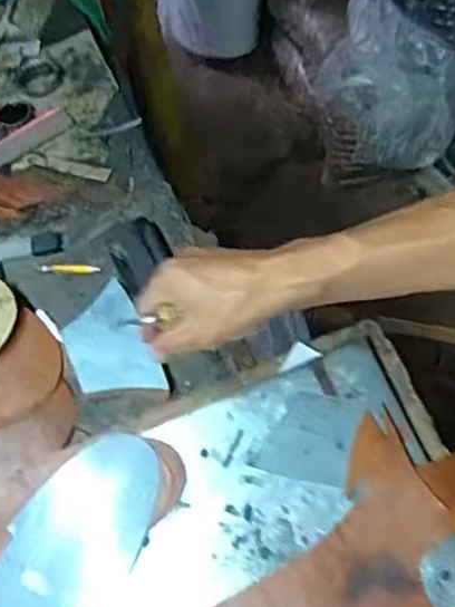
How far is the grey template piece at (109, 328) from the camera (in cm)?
58.8
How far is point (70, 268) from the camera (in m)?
0.63
